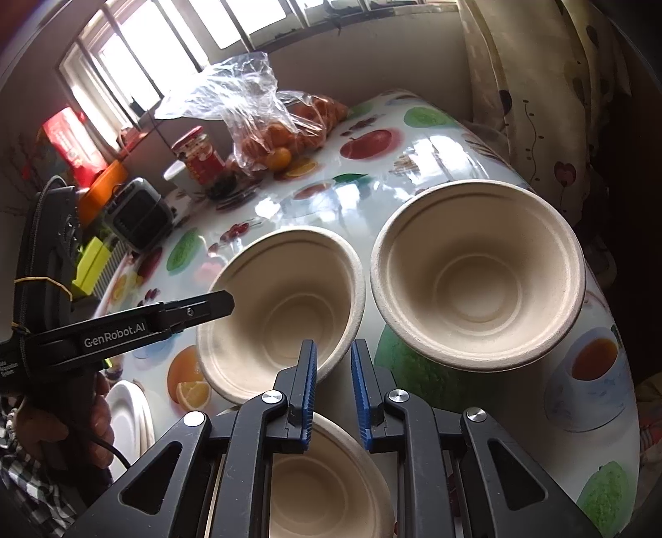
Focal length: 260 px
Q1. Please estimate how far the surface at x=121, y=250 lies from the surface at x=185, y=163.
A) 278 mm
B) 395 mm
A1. B

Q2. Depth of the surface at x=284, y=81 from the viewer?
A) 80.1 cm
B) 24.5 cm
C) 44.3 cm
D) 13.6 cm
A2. C

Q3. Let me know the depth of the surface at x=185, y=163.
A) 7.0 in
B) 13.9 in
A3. B

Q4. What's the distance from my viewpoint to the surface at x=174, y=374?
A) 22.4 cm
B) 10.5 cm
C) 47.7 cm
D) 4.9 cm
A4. A

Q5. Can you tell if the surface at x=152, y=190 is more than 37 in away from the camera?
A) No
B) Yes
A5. A

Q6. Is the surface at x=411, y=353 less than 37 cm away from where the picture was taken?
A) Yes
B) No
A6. A

